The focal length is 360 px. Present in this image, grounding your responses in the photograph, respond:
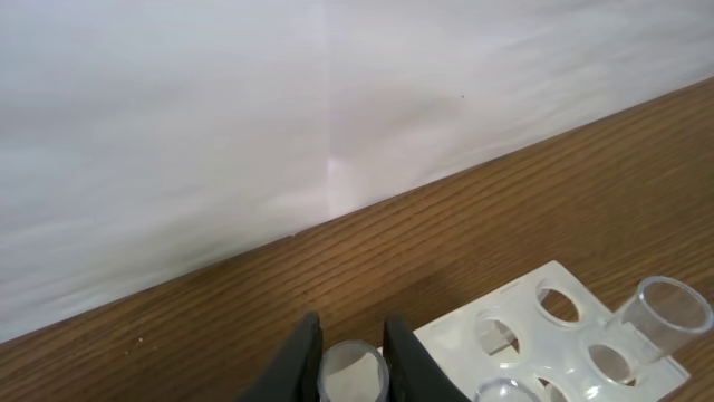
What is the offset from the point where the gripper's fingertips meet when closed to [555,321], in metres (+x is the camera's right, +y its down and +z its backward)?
(0.073, 0.007, -0.032)

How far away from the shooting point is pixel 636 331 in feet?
0.401

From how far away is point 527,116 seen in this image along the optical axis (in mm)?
334

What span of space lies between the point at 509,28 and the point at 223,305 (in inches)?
11.07

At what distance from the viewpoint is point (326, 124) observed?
0.240 meters

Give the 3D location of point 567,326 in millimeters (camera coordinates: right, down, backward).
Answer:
(78, 45, -128)

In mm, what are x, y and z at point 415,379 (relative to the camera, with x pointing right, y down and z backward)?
(12, 31, -63)

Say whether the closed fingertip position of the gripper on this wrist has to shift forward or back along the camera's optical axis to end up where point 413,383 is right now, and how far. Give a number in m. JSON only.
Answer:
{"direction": "back", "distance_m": 0.035}

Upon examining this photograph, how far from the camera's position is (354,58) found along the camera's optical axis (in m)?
0.220

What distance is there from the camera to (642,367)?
4.71 inches

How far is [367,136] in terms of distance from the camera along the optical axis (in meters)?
0.264

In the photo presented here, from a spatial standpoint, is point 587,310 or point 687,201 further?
point 687,201

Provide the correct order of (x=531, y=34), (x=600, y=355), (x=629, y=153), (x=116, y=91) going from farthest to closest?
(x=629, y=153) → (x=531, y=34) → (x=116, y=91) → (x=600, y=355)

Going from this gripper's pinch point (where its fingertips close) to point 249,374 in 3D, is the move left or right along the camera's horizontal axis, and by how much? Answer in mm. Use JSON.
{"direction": "left", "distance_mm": 59}

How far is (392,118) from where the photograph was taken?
0.863ft

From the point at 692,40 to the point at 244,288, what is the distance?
0.514 meters

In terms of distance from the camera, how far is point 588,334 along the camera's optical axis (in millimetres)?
129

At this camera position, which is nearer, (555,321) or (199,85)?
(555,321)

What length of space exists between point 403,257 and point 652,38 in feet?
1.098

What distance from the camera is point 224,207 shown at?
24.0 centimetres

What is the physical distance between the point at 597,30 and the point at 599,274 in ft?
0.683

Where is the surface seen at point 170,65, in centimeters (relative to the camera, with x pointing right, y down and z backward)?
(-8.8, -6.7, -17.7)

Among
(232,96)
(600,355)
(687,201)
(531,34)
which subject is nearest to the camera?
(600,355)

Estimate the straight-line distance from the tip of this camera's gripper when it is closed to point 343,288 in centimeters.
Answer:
15.6

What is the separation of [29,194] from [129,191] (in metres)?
0.045

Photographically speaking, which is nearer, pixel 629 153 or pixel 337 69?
pixel 337 69

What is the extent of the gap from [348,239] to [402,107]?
10.6 cm
